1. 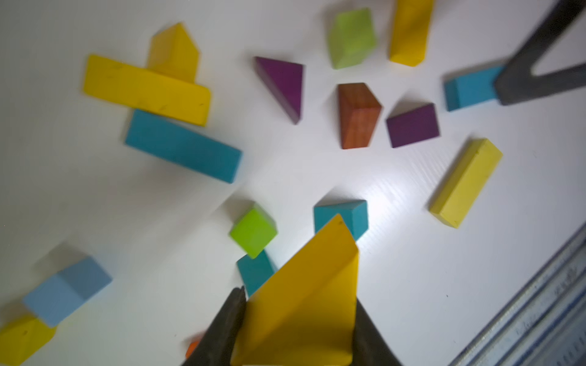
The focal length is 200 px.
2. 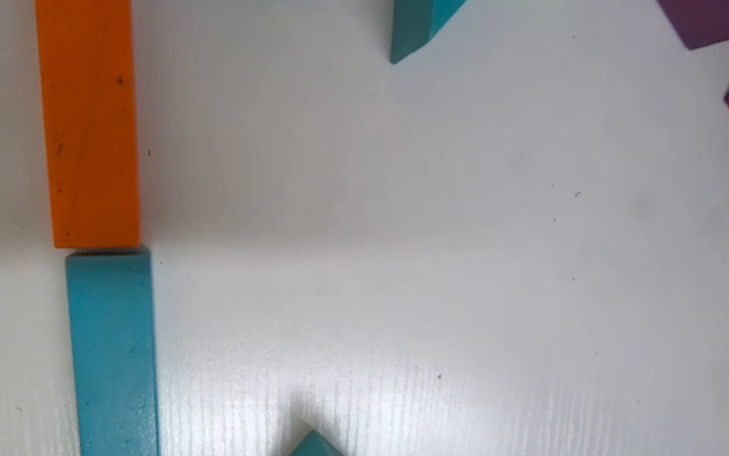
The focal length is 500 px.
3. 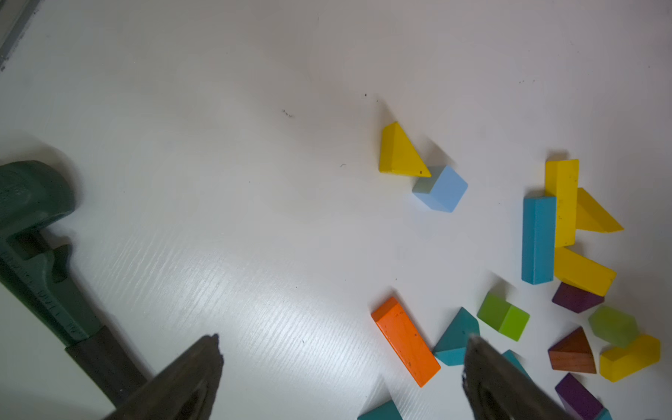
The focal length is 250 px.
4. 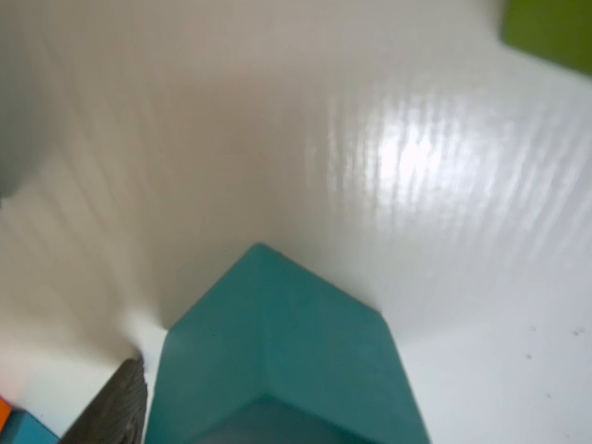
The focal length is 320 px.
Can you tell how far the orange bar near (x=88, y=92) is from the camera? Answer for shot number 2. The orange bar near (x=88, y=92) is at a depth of 151mm.
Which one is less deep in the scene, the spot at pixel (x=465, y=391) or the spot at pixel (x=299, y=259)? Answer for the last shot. Of the spot at pixel (x=299, y=259) and the spot at pixel (x=465, y=391), the one nearer the lens is the spot at pixel (x=299, y=259).
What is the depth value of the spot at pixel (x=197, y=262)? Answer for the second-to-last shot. The spot at pixel (x=197, y=262) lies at roughly 208mm from the camera.
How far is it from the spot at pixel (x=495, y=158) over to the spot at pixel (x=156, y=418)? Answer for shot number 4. As the crow flies, the spot at pixel (x=495, y=158) to the spot at pixel (x=156, y=418) is 83mm.
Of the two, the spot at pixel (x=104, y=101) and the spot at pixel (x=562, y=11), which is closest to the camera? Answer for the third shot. The nearer to the camera, of the spot at pixel (x=104, y=101) and the spot at pixel (x=562, y=11), is the spot at pixel (x=104, y=101).
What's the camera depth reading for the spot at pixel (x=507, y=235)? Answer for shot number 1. The spot at pixel (x=507, y=235) is at a depth of 239mm.
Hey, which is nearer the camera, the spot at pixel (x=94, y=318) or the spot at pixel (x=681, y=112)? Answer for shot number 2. Of the spot at pixel (x=94, y=318) and the spot at pixel (x=681, y=112), the shallower in depth is the spot at pixel (x=94, y=318).
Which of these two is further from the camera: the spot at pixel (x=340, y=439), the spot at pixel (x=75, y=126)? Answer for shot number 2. Of the pair the spot at pixel (x=340, y=439) and the spot at pixel (x=75, y=126), the one farther out is the spot at pixel (x=340, y=439).
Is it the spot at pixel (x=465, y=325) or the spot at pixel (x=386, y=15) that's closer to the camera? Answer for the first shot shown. Out of the spot at pixel (x=465, y=325) and the spot at pixel (x=386, y=15), closest to the camera is the spot at pixel (x=386, y=15).
